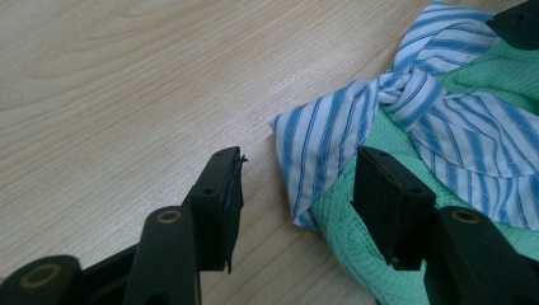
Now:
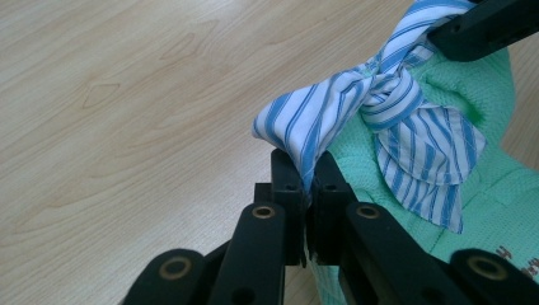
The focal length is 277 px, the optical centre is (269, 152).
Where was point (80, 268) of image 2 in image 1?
[20, 200]
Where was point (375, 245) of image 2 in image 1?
on the gripper
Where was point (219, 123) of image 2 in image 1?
[217, 17]
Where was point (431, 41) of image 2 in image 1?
moved
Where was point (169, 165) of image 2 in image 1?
[145, 70]
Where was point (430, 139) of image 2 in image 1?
moved
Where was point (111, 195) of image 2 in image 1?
[61, 104]
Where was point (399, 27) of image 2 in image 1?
moved
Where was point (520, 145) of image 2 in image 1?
out of view
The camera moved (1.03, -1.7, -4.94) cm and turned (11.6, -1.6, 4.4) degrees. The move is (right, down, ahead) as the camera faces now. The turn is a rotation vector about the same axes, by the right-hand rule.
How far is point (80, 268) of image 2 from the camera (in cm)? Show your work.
Match in image 1: (20, 200)
Lens distortion: small
With the camera's turn undone = (20, 200) rotated by (-11.6, 1.6, -4.4) degrees = (25, 279)
Shift in x = 25 - 80 = -55 px
Pixels from centre = 25 - 269 = -244 px
Depth = (focal length * move right - pixels from centre * move ahead) / shift = (277 * 1.03 - (-244) * (-4.94)) / (-55) = (285.31 - 1205.36) / (-55) = -920.05 / (-55) = 16.7 cm
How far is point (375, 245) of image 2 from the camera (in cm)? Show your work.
Match in image 1: it moves with the camera, so can't triangulate
Estimated depth ≈ 5.8 cm
